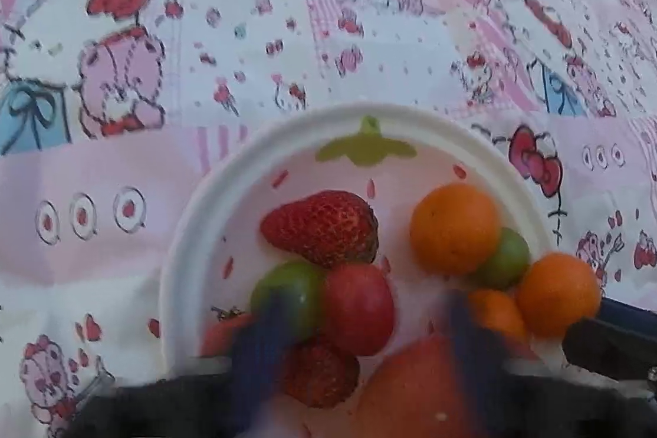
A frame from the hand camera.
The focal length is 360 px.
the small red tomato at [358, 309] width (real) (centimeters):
2.5
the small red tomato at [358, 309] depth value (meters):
0.115
